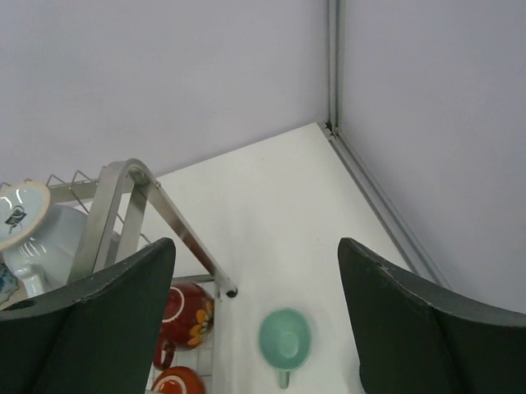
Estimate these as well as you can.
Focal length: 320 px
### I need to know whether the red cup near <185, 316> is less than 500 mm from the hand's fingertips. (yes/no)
yes

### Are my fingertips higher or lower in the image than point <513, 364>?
higher

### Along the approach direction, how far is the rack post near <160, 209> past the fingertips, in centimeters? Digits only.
15.4

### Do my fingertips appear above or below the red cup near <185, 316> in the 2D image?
above

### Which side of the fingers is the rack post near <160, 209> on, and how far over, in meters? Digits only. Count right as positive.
-0.116

